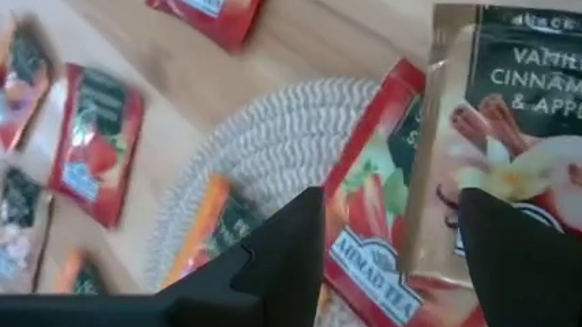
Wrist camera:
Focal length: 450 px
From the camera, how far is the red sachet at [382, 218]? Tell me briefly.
Roughly 135 millimeters.
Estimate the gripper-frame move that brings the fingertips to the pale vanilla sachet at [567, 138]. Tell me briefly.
Estimate: 42 millimeters to the right, 15 millimeters up and 4 millimeters forward.
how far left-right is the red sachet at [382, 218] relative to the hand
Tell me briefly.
1 millimeter to the left.
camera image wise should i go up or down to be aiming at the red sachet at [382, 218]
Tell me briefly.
Move the hand down.
